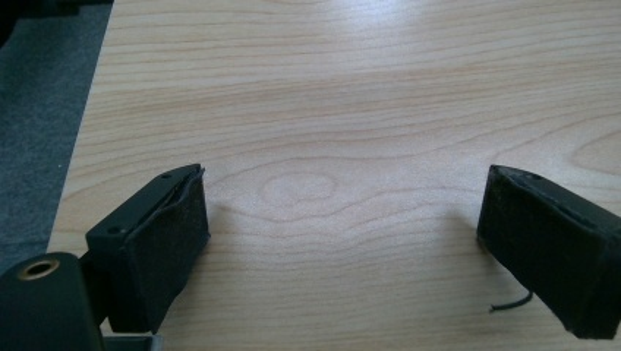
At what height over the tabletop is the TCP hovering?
around 1.9 cm

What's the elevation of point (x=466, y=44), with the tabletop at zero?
around 0.0 cm

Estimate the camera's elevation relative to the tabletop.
around 12.7 cm

